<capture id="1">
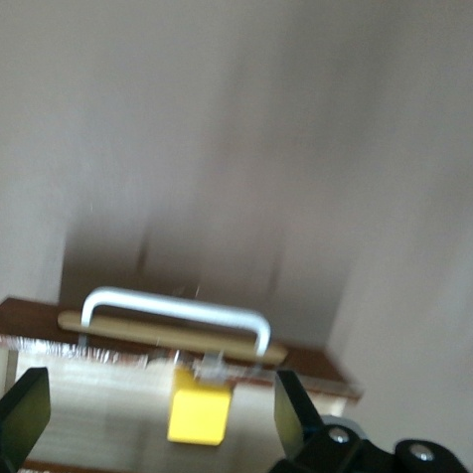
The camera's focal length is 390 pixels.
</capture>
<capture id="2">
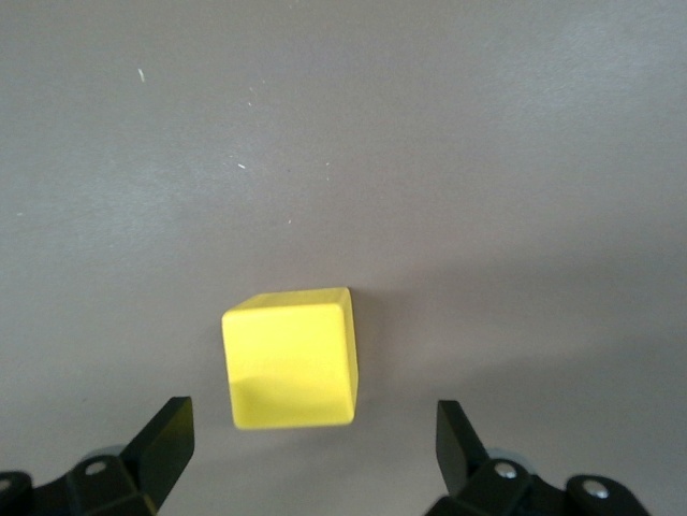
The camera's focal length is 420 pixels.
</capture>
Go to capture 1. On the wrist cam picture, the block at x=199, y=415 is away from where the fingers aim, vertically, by 11 centimetres down.
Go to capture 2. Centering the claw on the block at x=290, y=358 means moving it 1 centimetre left and 2 centimetres up.
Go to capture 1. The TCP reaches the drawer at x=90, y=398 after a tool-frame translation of 9 centimetres left, 12 centimetres down and 21 centimetres forward.
